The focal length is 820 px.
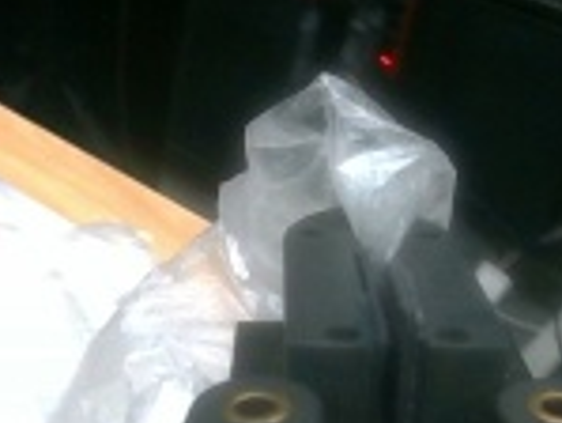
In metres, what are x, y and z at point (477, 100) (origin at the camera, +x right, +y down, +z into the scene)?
(0.456, -0.256, 1.912)

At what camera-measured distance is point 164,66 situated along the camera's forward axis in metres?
1.633

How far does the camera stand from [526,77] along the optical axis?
5.793 feet

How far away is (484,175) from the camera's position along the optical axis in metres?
1.923

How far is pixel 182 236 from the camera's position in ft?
1.840

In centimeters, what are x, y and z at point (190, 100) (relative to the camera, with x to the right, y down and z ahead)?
(-18.8, -23.0, 173.0)

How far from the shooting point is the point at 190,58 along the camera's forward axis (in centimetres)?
169.7

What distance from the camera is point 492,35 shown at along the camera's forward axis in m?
1.840

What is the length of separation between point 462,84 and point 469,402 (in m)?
1.937

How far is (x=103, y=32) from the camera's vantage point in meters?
1.590

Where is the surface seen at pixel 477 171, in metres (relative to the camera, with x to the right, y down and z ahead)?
(0.466, -0.092, 1.946)

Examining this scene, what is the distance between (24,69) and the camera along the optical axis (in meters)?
1.608

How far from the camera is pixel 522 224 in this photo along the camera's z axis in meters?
1.826
